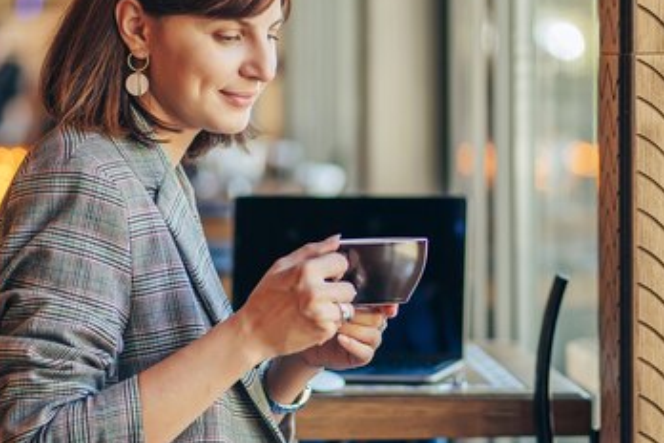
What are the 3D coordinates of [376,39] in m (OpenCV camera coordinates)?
(0.14, -0.56, 5.90)

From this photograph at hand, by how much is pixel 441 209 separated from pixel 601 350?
1.23ft

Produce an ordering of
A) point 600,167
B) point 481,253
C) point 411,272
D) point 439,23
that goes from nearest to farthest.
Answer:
point 411,272
point 600,167
point 481,253
point 439,23

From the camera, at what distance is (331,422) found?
2976 mm

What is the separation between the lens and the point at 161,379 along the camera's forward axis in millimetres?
1946

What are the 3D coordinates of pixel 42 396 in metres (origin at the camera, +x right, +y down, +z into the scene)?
(-0.29, 0.18, 1.94)

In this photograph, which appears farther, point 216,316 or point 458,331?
point 458,331

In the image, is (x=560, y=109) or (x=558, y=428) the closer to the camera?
(x=558, y=428)

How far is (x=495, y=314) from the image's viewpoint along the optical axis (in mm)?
4778

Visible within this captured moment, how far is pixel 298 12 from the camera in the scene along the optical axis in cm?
1058

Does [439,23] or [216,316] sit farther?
[439,23]

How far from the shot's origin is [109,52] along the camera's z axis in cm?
215

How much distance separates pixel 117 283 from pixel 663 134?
87 centimetres

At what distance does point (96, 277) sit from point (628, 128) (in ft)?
2.90

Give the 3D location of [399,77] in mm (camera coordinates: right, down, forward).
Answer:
(206, -438, 5878)

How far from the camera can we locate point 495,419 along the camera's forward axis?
299 cm

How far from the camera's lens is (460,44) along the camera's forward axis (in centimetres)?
559

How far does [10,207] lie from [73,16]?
260 mm

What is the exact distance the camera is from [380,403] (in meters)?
2.98

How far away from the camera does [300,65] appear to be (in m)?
11.0

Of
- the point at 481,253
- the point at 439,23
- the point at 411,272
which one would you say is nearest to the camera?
the point at 411,272

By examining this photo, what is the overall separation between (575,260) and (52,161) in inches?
74.8

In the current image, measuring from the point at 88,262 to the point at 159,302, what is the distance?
0.11 metres
